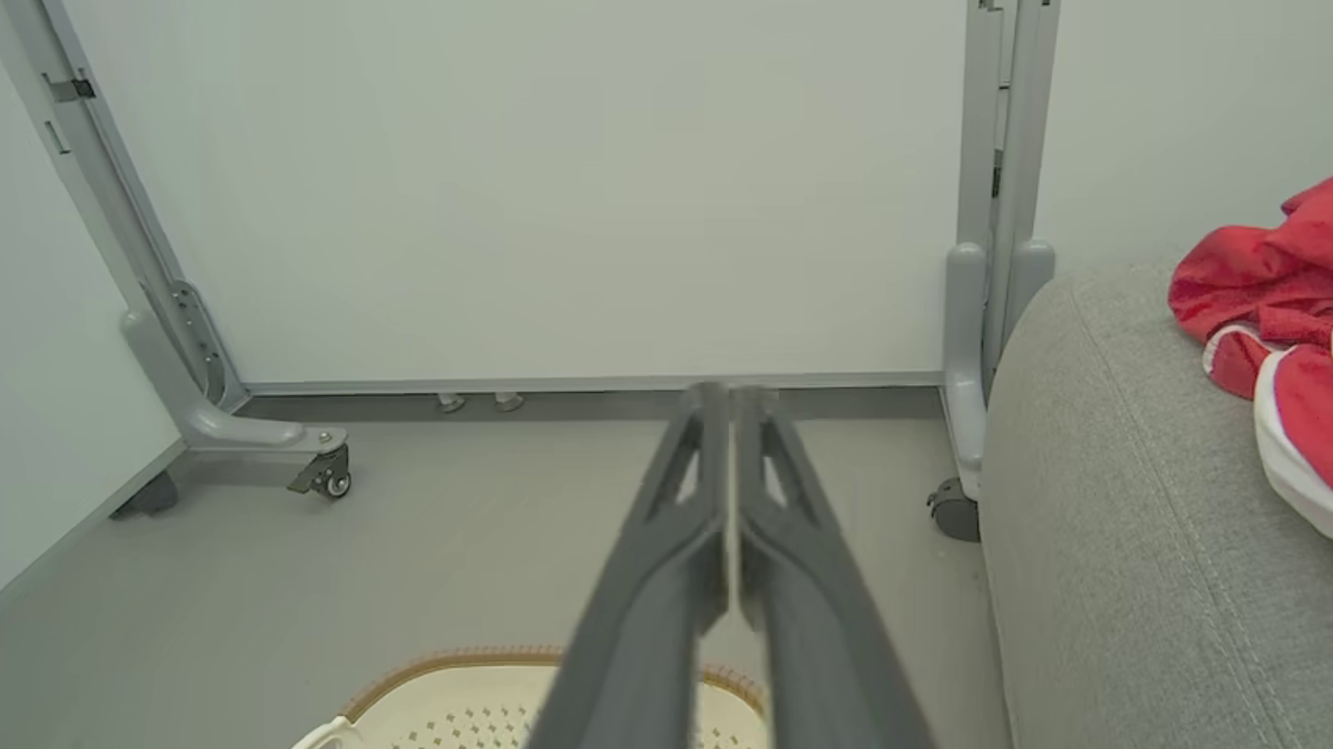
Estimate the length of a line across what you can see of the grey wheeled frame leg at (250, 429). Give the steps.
Actual size ≈ 27.9 cm
Edges: (139, 362), (347, 488)
Size in pixels = √((347 - 139)² + (488 - 362)²) = 243 px
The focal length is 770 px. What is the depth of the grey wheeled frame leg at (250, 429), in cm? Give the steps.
Depth = focal length · actual size / size in pixels = 770 · 27.9 / 243 = 88.4 cm
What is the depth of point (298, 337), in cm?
99.7
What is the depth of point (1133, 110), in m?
0.709
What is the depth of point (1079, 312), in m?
0.479
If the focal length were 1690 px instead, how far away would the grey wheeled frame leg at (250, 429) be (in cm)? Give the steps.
Depth = focal length · actual size / size in pixels = 1690 · 27.9 / 243 = 194.0 cm
